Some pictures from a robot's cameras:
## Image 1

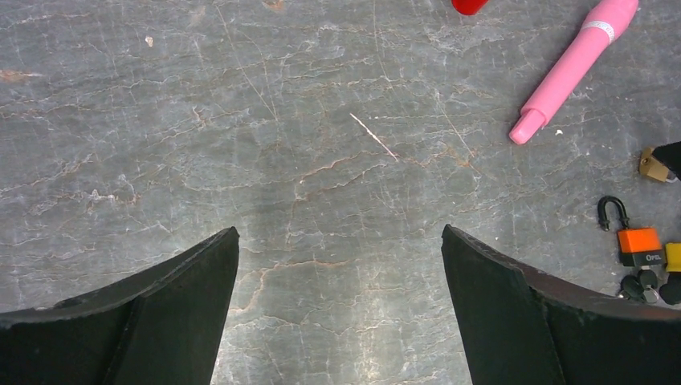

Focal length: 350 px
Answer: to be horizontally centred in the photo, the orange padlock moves left.
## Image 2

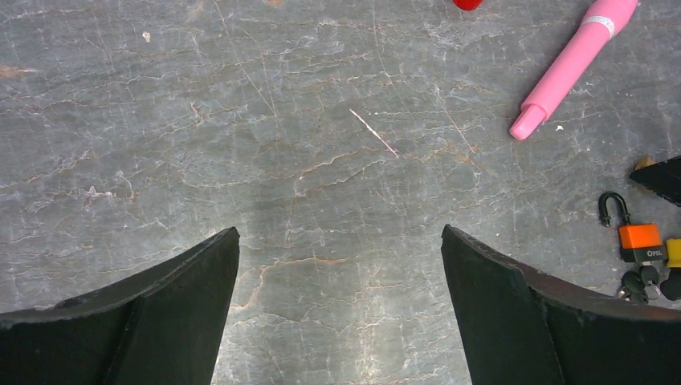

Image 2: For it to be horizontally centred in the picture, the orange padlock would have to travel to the left.
